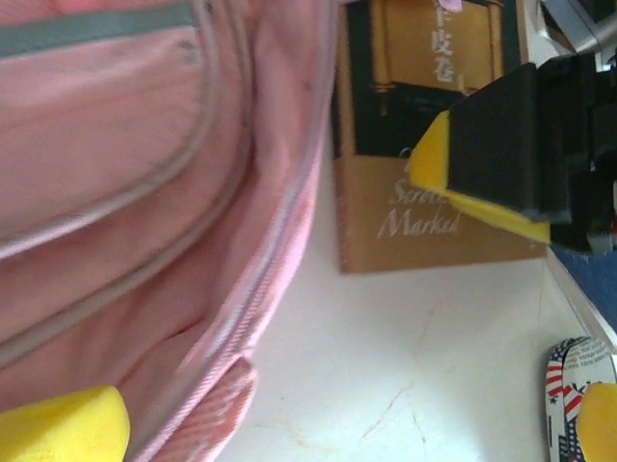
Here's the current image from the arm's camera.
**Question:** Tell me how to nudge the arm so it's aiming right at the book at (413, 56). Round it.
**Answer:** right: 4 cm, up: 6 cm

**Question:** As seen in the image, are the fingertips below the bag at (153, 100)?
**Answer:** yes

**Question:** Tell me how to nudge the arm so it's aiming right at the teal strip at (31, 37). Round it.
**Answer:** left: 9 cm, up: 7 cm

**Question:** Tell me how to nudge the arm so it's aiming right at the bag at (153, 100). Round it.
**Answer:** left: 6 cm, up: 5 cm

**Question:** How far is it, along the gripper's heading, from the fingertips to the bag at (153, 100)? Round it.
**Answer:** approximately 8 cm

